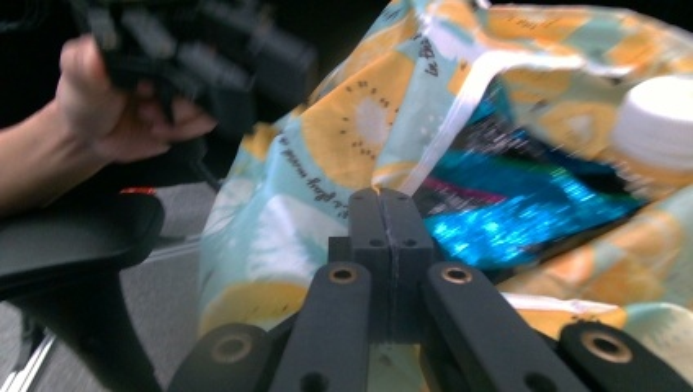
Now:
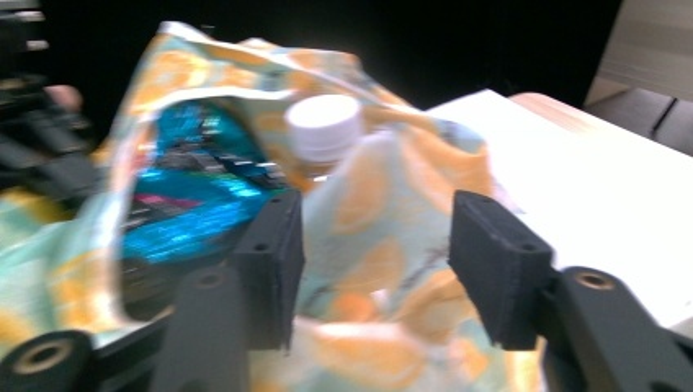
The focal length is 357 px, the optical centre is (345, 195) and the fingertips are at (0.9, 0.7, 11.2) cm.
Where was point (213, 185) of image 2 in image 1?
[532, 180]
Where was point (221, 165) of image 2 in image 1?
[545, 156]
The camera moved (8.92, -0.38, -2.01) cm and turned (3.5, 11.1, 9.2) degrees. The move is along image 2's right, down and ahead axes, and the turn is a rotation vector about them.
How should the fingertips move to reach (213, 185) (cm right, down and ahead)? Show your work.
Same point in image 1: (532, 180)
Lens distortion: small
Corrected for the turn = (532, 180) rotated by (-3.5, -11.1, -9.2) degrees = (448, 180)
Disparity in x = 448 - 213 = 235 px
Pixels from centre = 448 - 345 = 103 px
Depth = (focal length × move right - pixels from centre × move ahead) / disparity = (357 × 8.92 - 103 × (-2.01)) / 235 = (3184.44 - (-207.03)) / 235 = 3391.47 / 235 = 14.4 cm
Right of the camera = (x - centre x) × depth / focal length = (213 - 345) × 14.4 / 357 = -5.3 cm
Down from the camera = (y - centre y) × depth / focal length = (185 - 195) × 14.4 / 357 = -0.4 cm
Offset = (right, down, depth) - fingertips = (-5.3, -0.4, 14.4) - (0.9, 0.7, 11.2) = (-6.2, -1.1, 3.2) cm
Between the fingers? no
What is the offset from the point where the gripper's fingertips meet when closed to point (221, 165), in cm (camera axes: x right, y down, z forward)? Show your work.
Same point in image 1: (545, 156)
Lens distortion: small
Corrected for the turn = (545, 156) rotated by (-3.5, -11.1, -9.2) degrees = (455, 157)
Disparity in x = 455 - 221 = 234 px
Pixels from centre = 455 - 345 = 110 px
Depth = (focal length × move right - pixels from centre × move ahead) / disparity = (357 × 8.92 - 110 × (-2.01)) / 234 = (3184.44 - (-221.1)) / 234 = 3405.54 / 234 = 14.6 cm
Right of the camera = (x - centre x) × depth / focal length = (221 - 345) × 14.6 / 357 = -5.1 cm
Down from the camera = (y - centre y) × depth / focal length = (165 - 195) × 14.6 / 357 = -1.2 cm
Offset = (right, down, depth) - fingertips = (-5.1, -1.2, 14.6) - (0.9, 0.7, 11.2) = (-6.0, -1.9, 3.4) cm
Between the fingers? no
